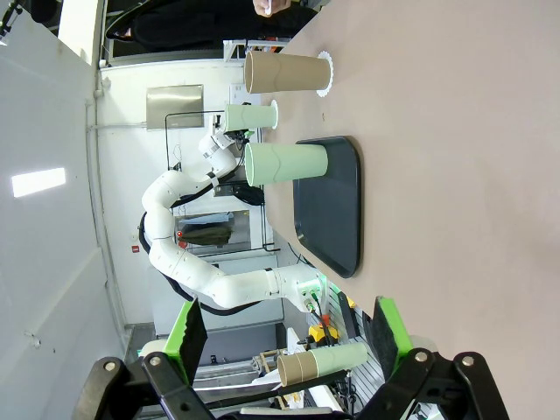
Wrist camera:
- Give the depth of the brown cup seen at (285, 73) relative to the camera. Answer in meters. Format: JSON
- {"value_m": 0.540}
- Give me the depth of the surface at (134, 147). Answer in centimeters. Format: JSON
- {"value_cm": 386.8}
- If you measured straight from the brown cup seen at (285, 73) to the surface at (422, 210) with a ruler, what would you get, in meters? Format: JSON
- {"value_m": 0.351}
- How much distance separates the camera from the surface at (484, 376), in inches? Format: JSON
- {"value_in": 3.3}
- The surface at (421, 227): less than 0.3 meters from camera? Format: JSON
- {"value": false}
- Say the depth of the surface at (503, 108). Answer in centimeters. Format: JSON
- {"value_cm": 23.4}
